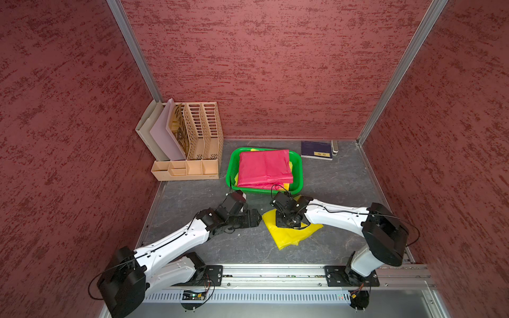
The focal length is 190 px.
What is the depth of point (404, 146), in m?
0.900
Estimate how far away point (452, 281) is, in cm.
67.4
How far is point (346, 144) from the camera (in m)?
1.217
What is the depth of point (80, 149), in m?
0.598
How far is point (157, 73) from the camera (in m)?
0.932
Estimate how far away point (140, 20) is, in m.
0.765
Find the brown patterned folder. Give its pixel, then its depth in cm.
(178, 126), 101.4 cm
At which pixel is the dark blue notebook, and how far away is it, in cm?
(314, 150), 116.0 cm
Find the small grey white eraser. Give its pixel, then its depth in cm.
(333, 152), 114.3 cm
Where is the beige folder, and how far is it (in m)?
(143, 129), 0.855 m
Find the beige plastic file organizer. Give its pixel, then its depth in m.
(202, 162), 1.005 m
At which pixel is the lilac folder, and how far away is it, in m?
(162, 133), 0.919 m
